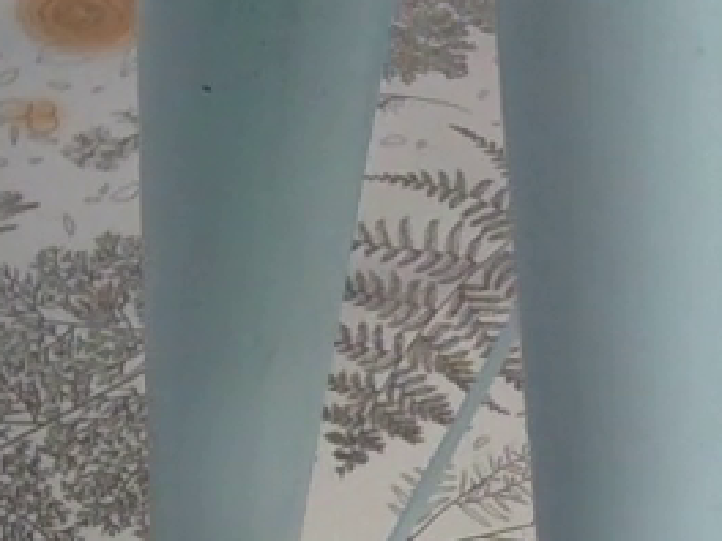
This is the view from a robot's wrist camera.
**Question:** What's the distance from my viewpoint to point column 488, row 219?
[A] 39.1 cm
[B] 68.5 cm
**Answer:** [A]

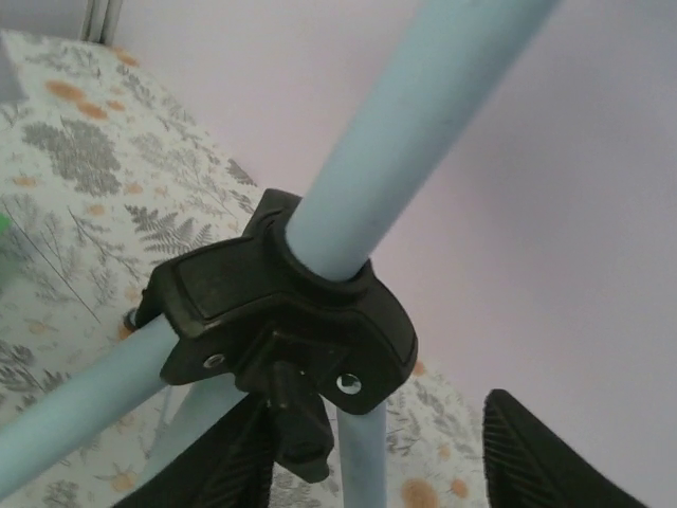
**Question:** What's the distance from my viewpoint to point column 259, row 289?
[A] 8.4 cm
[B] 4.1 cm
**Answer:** [A]

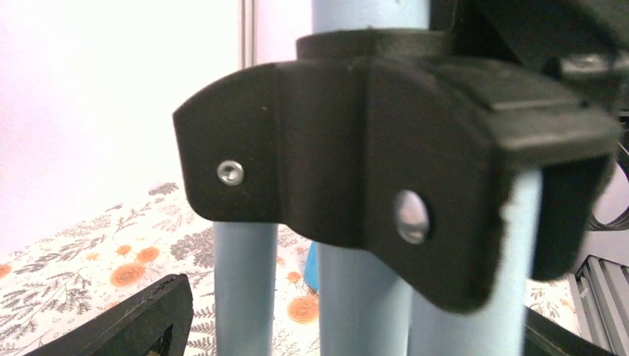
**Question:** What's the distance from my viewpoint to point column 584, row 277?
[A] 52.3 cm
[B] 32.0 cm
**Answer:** [A]

